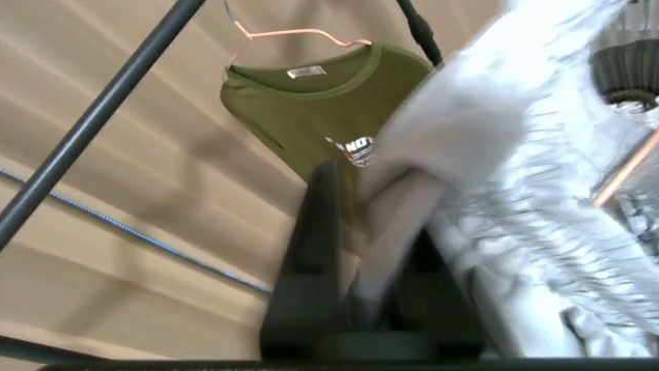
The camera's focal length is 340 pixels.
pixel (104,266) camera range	606 millimetres
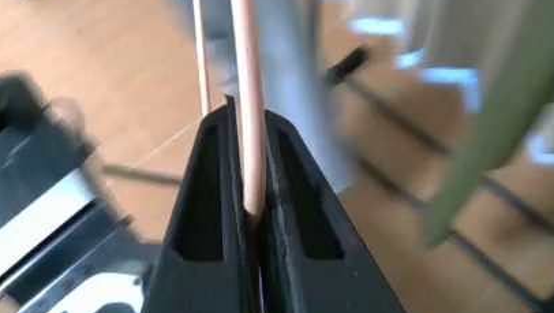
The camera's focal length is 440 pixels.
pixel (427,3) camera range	1058 millimetres
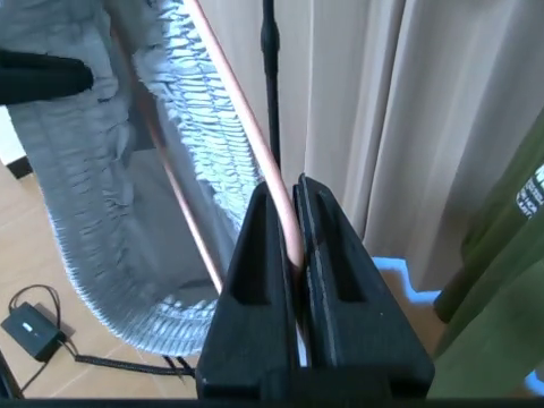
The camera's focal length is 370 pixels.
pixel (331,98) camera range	889 millimetres
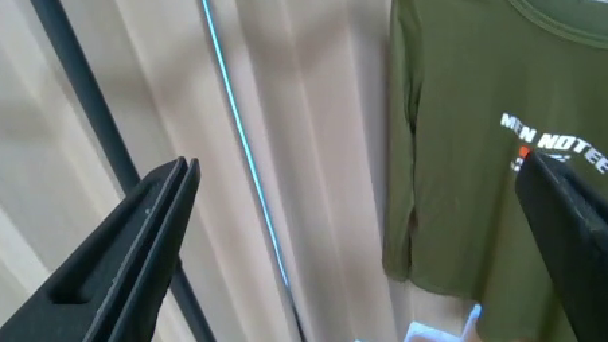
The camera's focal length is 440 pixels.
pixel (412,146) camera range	548 millimetres
